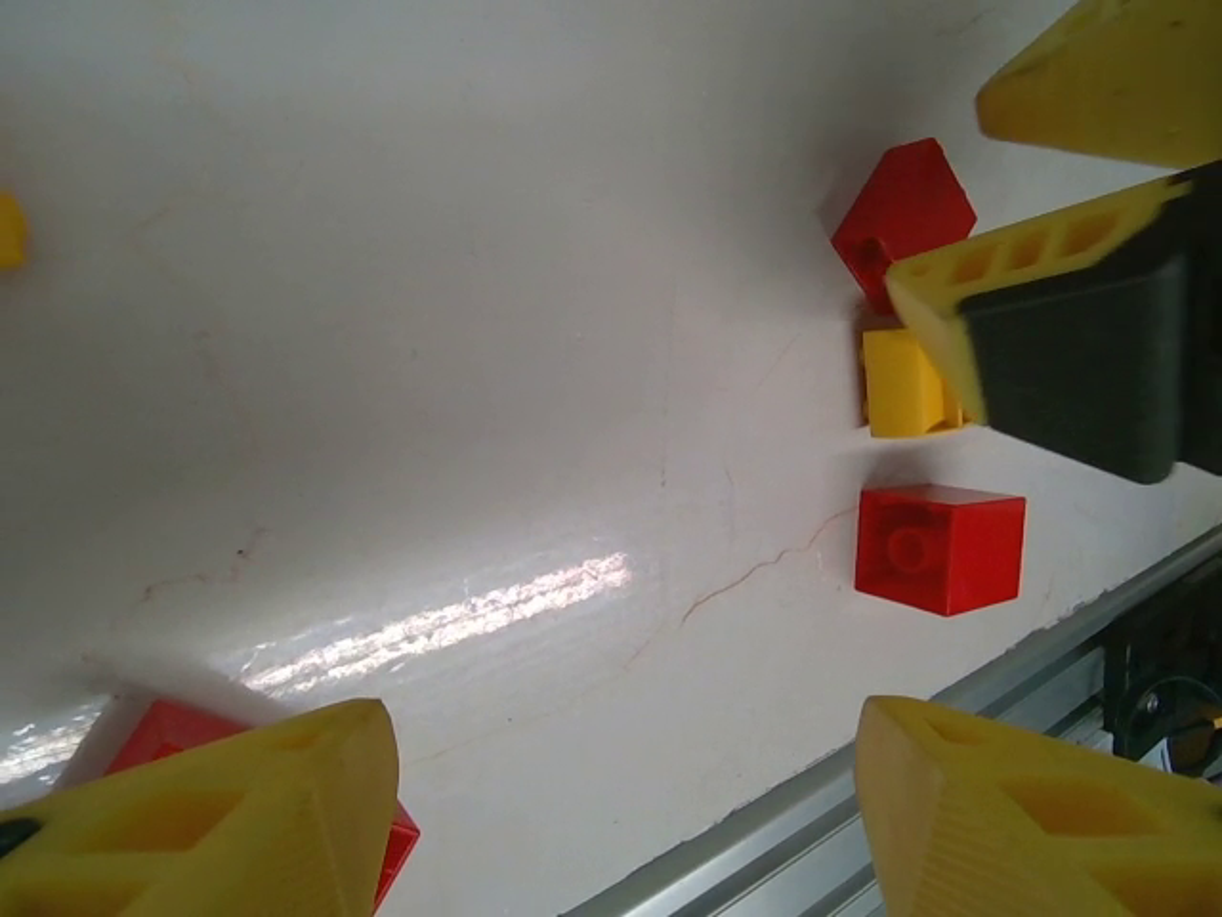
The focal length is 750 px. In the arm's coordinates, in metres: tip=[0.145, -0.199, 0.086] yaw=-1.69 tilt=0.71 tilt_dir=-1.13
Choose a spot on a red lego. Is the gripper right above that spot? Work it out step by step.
Red lego: pixel (940, 549)
Going straight down, the gripper lands at: (413, 603)
Offset right in the image ≈ 0.140 m
Offset up in the image ≈ -0.003 m
Image right, in the arm's axes = (cos(yaw), sin(yaw)) = (cos(-1.69), sin(-1.69)) = (-0.119, -0.993)
Image up, in the arm's axes = (-sin(yaw), cos(yaw)) = (0.993, -0.119)
Move = offset right × image right + offset up × image up = 0.140 × (-0.119, -0.993) + (-0.003) × (0.993, -0.119) = (-0.020, -0.139) m
Target = tip + move = (0.145, -0.199) + (-0.020, -0.139) = (0.125, -0.338) m
Length of the move = √((-0.020)² + (-0.139)²) = 0.140 m
Lined up (within 0.02 m)? 0.140 ≥ 0.02, so no
